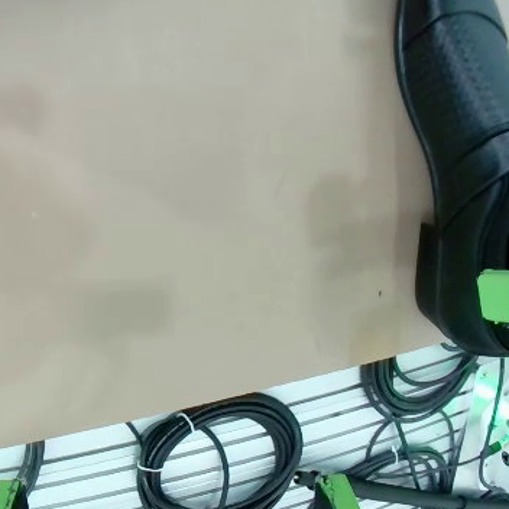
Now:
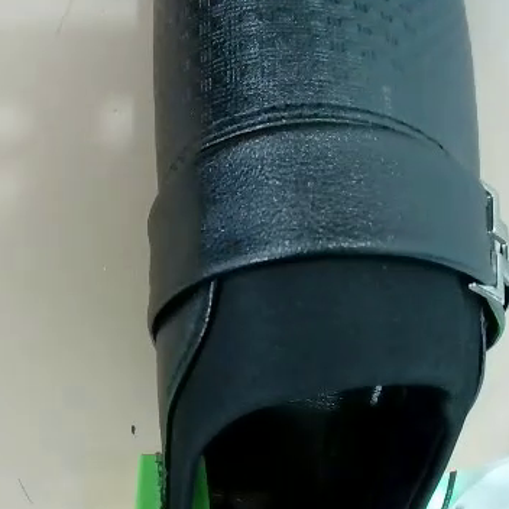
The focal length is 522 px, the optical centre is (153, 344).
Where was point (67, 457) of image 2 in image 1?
[346, 315]
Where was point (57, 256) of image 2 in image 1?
[355, 192]
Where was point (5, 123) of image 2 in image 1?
[335, 123]
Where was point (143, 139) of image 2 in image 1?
[391, 134]
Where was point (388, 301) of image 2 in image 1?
out of view
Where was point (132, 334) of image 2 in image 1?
[384, 234]
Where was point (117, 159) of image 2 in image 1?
[381, 144]
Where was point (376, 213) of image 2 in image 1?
out of view
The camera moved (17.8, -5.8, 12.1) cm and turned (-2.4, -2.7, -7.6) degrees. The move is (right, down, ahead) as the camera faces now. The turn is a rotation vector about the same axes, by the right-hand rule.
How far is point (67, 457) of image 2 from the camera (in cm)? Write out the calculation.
Same point in image 1: (346, 315)
Lens distortion: too large to triangulate
Depth by eye ~ 19.8 cm
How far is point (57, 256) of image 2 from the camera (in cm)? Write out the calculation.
Same point in image 1: (355, 192)
Lens distortion: too large to triangulate
Depth by eye ~ 16.0 cm
